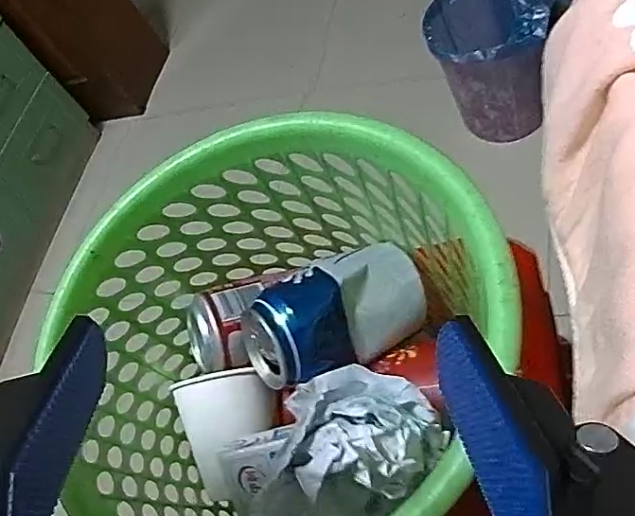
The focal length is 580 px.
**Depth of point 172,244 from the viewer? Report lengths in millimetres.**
Maybe 388mm.

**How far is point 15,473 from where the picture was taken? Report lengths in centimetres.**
Estimated at 7.2cm.

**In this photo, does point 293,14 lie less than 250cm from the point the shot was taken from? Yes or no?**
Yes.

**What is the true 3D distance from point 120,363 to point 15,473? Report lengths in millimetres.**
They're about 313mm apart.

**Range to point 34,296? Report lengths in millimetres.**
1456mm, roughly.

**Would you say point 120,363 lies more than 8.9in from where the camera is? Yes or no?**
Yes.

